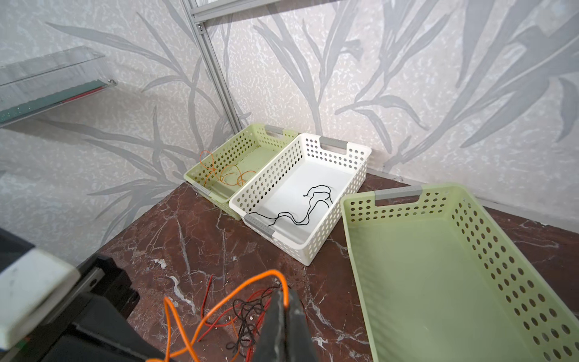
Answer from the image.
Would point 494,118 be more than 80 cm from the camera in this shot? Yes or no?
no

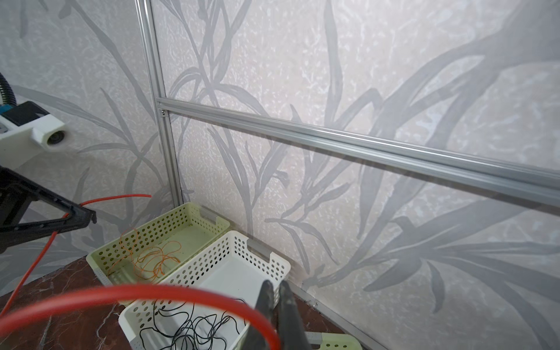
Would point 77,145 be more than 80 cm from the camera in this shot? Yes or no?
no

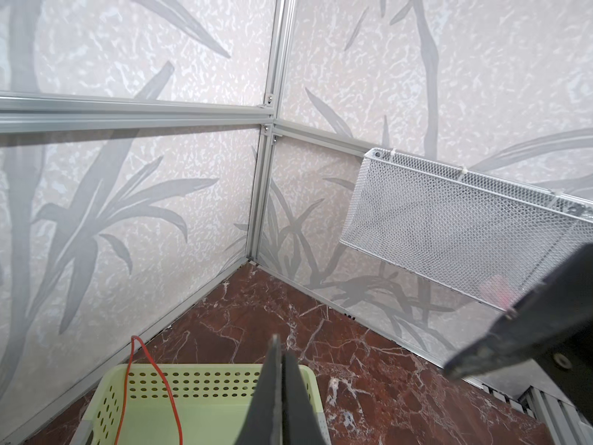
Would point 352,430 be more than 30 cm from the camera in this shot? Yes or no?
yes

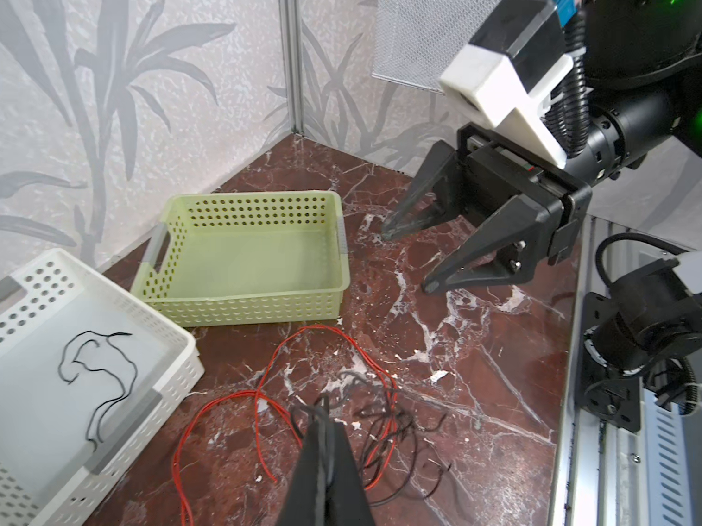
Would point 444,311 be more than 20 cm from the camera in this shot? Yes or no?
yes

